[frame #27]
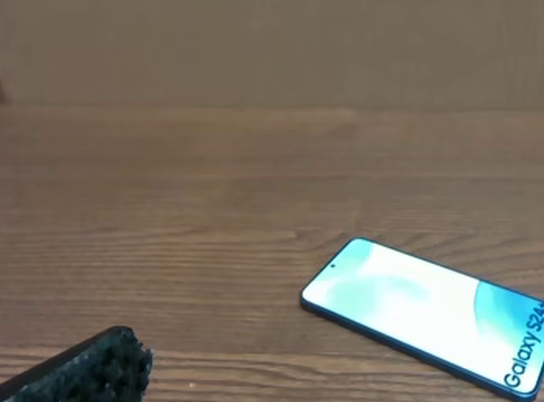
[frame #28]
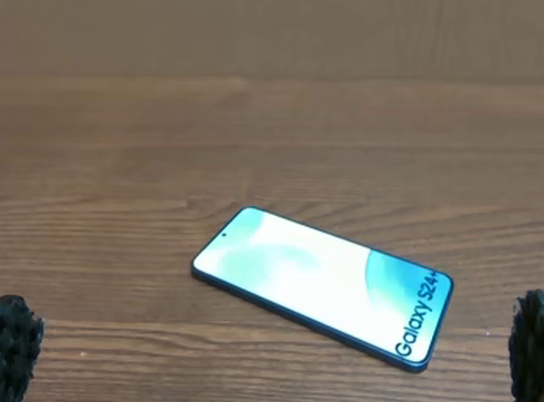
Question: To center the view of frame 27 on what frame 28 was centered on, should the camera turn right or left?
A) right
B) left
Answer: A

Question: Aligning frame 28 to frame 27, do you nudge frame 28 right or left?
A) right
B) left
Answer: A

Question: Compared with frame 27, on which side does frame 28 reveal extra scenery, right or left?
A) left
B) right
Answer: B

